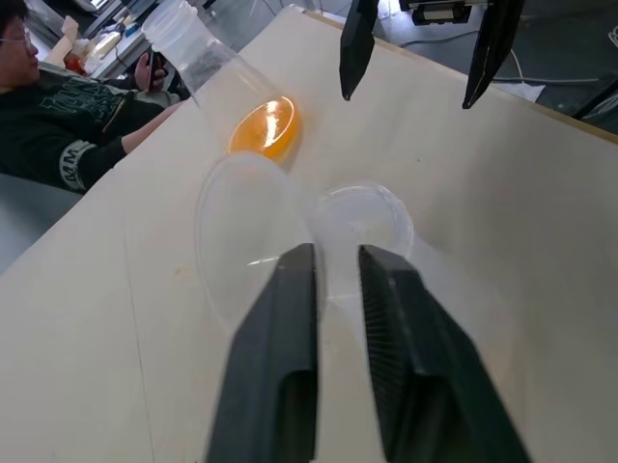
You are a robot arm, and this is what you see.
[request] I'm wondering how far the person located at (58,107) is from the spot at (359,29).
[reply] 91.4 centimetres
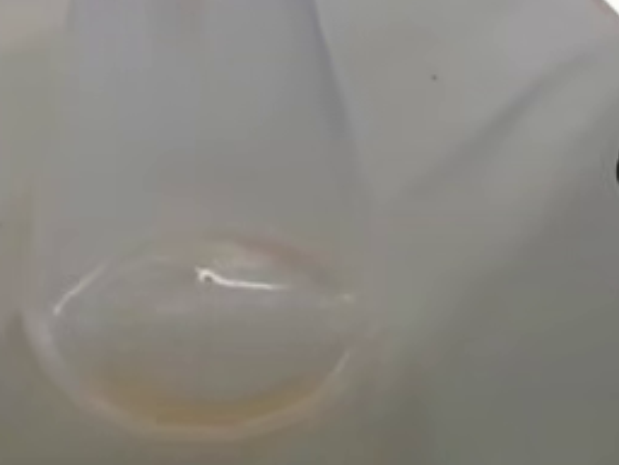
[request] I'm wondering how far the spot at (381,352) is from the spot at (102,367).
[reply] 6.3 centimetres
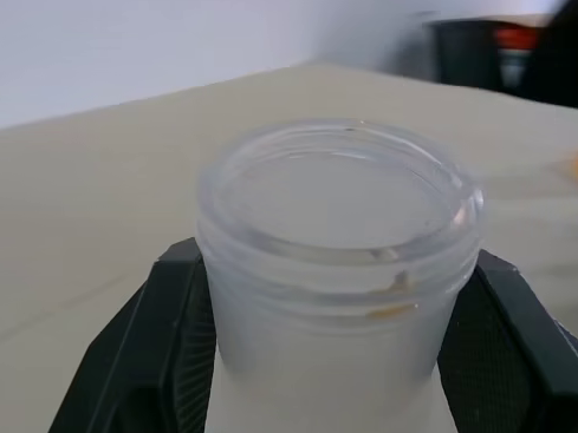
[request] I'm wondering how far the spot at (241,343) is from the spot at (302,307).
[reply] 1.7 centimetres
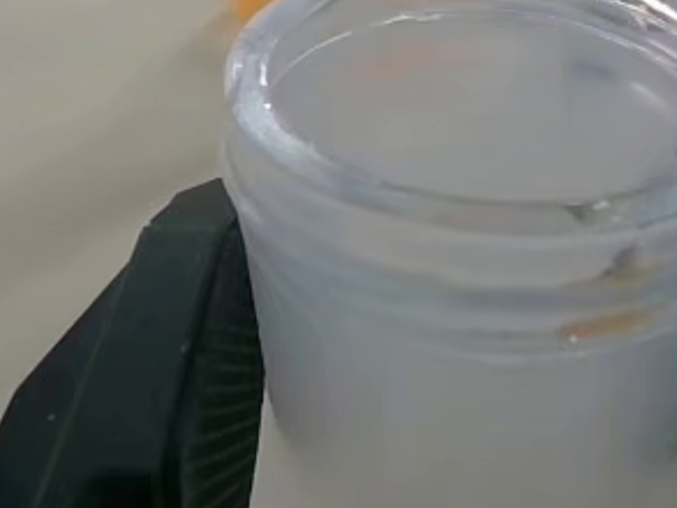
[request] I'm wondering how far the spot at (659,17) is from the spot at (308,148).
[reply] 4.1 centimetres
